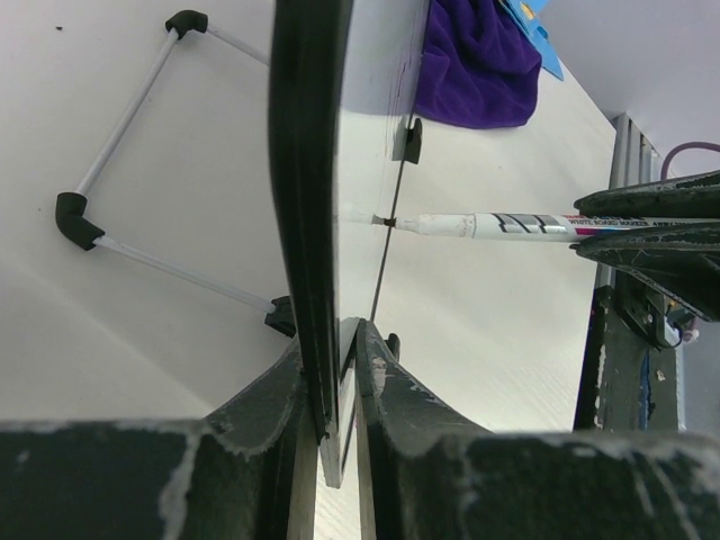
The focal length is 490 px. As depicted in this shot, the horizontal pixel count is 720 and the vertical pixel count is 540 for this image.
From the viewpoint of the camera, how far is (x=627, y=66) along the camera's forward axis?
2.260ft

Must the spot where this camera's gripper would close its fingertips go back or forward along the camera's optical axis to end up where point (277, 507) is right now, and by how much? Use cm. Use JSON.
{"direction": "back", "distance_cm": 9.2}

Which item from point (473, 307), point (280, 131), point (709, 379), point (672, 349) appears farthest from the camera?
point (709, 379)

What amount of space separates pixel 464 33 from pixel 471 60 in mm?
24

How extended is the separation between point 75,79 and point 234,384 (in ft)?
0.53

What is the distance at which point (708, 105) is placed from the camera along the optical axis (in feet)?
2.24

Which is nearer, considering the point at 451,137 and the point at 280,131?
the point at 280,131

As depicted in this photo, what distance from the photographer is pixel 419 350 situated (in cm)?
29.6

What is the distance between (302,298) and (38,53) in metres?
0.23

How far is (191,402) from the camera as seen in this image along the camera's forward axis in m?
0.20

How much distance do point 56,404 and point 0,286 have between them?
0.05 metres

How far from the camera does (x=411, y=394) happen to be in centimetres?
9.0

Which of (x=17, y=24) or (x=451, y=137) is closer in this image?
(x=17, y=24)

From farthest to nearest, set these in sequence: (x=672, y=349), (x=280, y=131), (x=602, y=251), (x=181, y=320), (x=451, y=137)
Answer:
(x=672, y=349) → (x=451, y=137) → (x=181, y=320) → (x=602, y=251) → (x=280, y=131)

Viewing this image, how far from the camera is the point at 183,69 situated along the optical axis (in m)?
0.27

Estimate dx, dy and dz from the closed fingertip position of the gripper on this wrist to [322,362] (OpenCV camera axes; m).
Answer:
(0.001, -0.003, -0.067)

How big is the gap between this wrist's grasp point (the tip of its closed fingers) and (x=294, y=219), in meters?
0.09

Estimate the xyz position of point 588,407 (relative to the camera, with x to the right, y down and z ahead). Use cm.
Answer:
(17.8, 10.8, 38.4)

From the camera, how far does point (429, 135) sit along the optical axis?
38.9 centimetres

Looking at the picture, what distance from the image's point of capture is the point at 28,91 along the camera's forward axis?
0.21m

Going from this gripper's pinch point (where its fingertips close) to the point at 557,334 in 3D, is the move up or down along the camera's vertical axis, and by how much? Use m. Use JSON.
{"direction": "down", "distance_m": 0.033}

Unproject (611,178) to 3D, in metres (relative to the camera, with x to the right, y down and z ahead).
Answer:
(0.309, -0.113, 0.607)

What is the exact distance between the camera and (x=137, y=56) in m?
0.25

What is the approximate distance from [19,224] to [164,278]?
0.196 feet

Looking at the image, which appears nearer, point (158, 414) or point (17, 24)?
point (158, 414)

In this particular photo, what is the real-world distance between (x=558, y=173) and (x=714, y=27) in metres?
0.34

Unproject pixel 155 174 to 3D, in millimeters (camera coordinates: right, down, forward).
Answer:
(-99, -46, 232)
